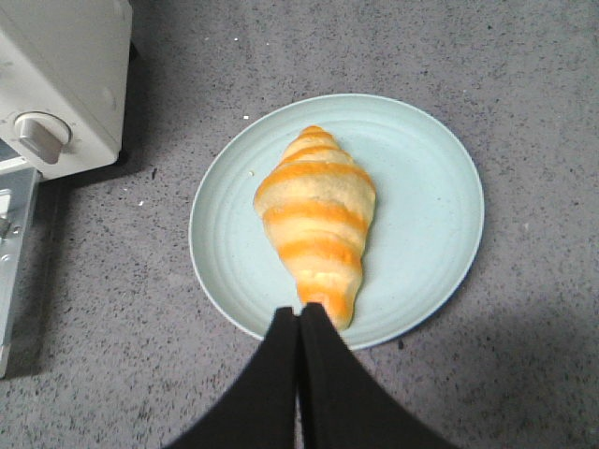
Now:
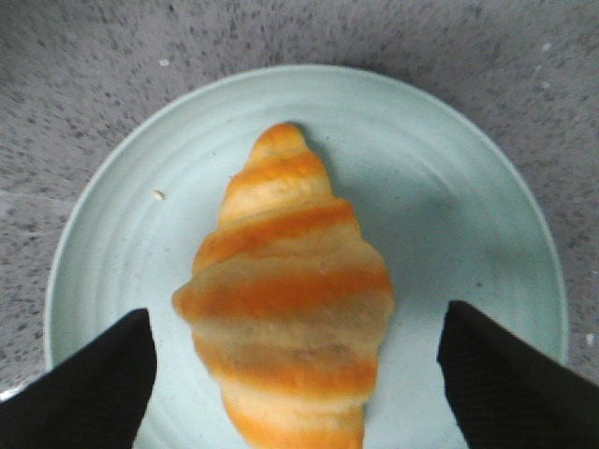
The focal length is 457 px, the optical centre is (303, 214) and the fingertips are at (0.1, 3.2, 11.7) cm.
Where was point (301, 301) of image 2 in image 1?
[313, 171]
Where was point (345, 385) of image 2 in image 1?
[339, 216]
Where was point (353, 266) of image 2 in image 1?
[343, 164]
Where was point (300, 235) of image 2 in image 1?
[315, 153]
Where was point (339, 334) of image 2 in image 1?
[334, 191]
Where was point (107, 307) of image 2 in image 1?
[221, 225]
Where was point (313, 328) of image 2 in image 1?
[319, 185]
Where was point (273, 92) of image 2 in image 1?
[309, 115]
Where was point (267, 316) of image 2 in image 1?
[295, 178]
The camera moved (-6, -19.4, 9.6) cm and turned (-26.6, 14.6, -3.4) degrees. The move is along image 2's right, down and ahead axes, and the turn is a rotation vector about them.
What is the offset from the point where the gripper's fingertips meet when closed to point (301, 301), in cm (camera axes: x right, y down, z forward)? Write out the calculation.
In image 1: (313, 171)
Lens distortion: small
Without the rotation = (313, 171) rotated by (26.6, -14.6, 3.4) degrees = (194, -81)
Shift in y = -81 - 301 = -382 px
Pixels from centre = -81 - 214 = -295 px
Depth = (focal length * move down - pixels from centre * move ahead) / shift = (457 * (-19.4) - (-295) * 9.6) / (-382) = (-8865.8 - (-2832)) / (-382) = -6033.8 / (-382) = 15.8 cm
Right of the camera = (x - centre x) * depth / focal length = (301 - 303) * 15.8 / 457 = -0.1 cm
Down from the camera = (y - centre y) * depth / focal length = (301 - 214) * 15.8 / 457 = 3.0 cm
From the fingertips = (right, down, depth) - fingertips = (-0.1, 3.0, 15.8) - (0.1, 3.2, 11.7) = (-0.2, -0.2, 4.1) cm
Between the fingers? no
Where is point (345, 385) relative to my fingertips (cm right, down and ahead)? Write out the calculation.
In image 1: (339, 216)
Lens distortion: small
Without the rotation = (339, 216) rotated by (26.6, -14.6, 3.4) degrees = (224, -16)
Shift in y = -16 - 385 = -401 px
Pixels from centre = -16 - 214 = -230 px
Depth = (focal length * move down - pixels from centre * move ahead) / shift = (457 * (-19.4) - (-230) * 9.6) / (-401) = (-8865.8 - (-2208)) / (-401) = -6657.8 / (-401) = 16.6 cm
Right of the camera = (x - centre x) * depth / focal length = (345 - 303) * 16.6 / 457 = 1.5 cm
Down from the camera = (y - centre y) * depth / focal length = (385 - 214) * 16.6 / 457 = 6.2 cm
From the fingertips = (right, down, depth) - fingertips = (1.5, 6.2, 16.6) - (0.1, 3.2, 11.7) = (1.4, 3.0, 4.9) cm
Between the fingers? no
